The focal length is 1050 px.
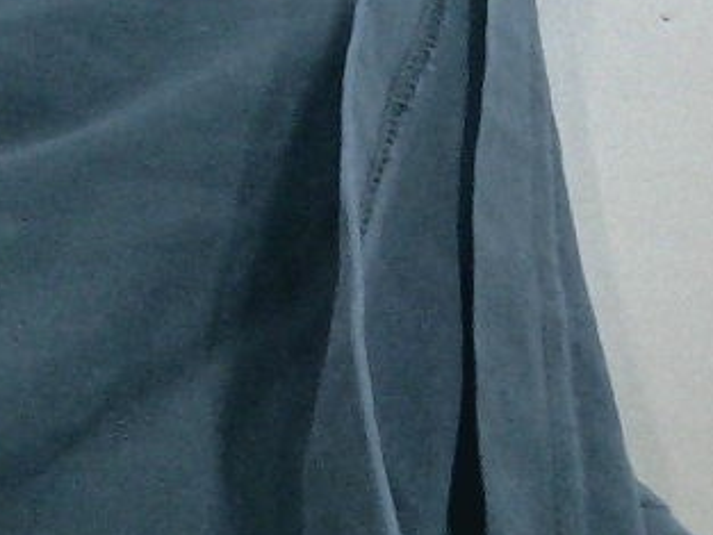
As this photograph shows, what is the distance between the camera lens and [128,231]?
7.95 inches

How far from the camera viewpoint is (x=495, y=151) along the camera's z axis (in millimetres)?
224

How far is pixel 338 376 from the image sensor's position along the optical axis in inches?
7.79

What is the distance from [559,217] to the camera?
223 mm

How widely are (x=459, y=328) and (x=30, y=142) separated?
3.53 inches

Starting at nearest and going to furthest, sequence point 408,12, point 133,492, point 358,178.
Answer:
point 133,492 < point 358,178 < point 408,12

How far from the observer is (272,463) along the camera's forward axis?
0.644ft

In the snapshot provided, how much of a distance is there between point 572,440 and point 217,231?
0.263 feet

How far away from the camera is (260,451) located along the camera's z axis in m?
0.197

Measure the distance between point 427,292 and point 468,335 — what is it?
0.013 metres

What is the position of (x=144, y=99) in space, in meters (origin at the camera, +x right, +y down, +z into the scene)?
(-0.042, -0.033, 0.215)

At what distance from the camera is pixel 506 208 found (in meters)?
0.219

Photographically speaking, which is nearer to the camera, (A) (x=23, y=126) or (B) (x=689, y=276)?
(A) (x=23, y=126)

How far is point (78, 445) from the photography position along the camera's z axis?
18.8 cm

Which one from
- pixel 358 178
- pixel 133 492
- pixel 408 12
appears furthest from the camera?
pixel 408 12

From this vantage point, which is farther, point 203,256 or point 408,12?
point 408,12

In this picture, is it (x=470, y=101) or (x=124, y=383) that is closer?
(x=124, y=383)

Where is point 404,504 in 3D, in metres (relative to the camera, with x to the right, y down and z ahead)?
(0.009, 0.045, 0.195)

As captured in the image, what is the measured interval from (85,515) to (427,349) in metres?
0.072

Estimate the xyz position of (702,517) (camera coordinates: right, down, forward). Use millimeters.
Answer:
(75, 54, 222)

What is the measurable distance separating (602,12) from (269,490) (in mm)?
154

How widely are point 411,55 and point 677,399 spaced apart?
0.316 ft

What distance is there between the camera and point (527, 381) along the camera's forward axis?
203 millimetres
